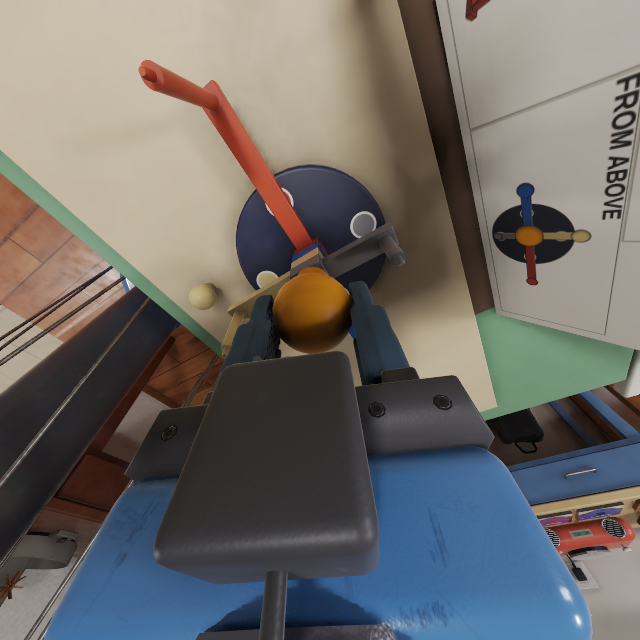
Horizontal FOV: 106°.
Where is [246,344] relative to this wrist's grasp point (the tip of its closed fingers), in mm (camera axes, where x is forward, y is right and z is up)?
(-45, -31, -21)

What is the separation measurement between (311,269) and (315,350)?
0.064m

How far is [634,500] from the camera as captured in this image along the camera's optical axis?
0.860 metres

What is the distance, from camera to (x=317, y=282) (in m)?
0.130

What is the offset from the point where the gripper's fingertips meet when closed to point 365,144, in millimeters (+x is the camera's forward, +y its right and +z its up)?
(35, 41, 133)

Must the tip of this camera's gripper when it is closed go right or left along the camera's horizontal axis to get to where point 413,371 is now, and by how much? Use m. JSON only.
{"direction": "right", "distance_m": 0.037}

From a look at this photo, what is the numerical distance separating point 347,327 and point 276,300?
0.143 feet

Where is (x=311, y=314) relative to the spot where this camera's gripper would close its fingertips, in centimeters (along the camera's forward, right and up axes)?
(-3.4, 0.0, -0.6)

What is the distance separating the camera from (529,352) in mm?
353

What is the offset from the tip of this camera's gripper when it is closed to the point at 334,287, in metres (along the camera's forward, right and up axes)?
(-0.026, 0.012, 0.009)

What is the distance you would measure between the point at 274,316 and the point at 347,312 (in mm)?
42

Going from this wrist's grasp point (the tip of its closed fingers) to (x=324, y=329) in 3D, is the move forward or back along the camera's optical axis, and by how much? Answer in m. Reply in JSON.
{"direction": "back", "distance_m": 0.032}

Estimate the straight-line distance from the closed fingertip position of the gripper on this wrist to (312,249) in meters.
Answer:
0.063

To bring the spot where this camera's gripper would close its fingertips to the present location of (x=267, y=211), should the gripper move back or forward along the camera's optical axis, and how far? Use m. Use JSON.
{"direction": "forward", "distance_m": 0.046}

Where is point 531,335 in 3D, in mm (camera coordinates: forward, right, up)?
(333, 295, -22)

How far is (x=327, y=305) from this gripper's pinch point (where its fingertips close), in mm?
34

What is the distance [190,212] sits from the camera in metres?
0.219

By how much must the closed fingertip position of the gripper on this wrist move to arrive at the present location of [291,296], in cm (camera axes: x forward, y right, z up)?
(-3.0, -1.1, 0.4)

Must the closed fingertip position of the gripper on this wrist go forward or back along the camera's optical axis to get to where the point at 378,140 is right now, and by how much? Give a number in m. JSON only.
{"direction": "forward", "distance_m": 0.034}

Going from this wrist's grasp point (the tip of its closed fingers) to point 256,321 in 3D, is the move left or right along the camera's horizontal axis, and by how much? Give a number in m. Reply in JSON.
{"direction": "left", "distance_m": 0.030}
